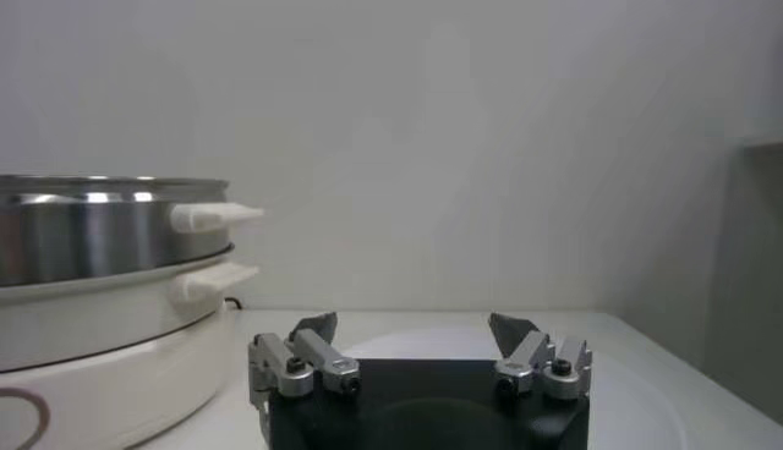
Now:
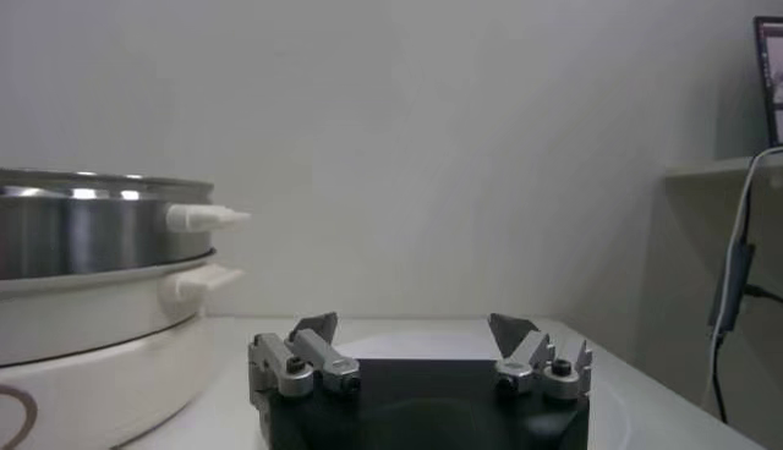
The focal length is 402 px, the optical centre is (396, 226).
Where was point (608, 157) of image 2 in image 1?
[668, 130]
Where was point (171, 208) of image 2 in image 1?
[175, 209]
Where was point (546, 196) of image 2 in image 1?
[593, 178]
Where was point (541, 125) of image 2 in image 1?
[587, 99]
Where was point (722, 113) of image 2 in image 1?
out of view
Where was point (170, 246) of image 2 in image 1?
[181, 246]
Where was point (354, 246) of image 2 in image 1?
[384, 237]
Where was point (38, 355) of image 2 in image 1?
[54, 357]
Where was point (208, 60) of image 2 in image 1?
[233, 54]
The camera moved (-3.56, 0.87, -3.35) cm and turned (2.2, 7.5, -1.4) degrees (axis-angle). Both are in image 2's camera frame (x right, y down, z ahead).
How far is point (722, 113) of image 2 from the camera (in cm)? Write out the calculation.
Same point in image 1: out of view, so can't triangulate
Depth by eye ≈ 75.8 cm
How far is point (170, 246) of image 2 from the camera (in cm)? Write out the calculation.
Same point in image 1: (181, 246)
Lens distortion: small
Corrected for the turn = (181, 246) rotated by (-2.2, -7.5, 1.4) degrees = (106, 257)
Parallax in x = 106 − 170 = -64 px
Pixels from centre = 106 − 396 = -290 px
Depth = (focal length × move right − pixels from centre × move ahead) ÷ parallax = (402 × (-3.56) − (-290) × (-3.35)) ÷ (-64) = (-1431.12 − 971.5) ÷ (-64) = -2402.62 ÷ (-64) = 37.5 cm
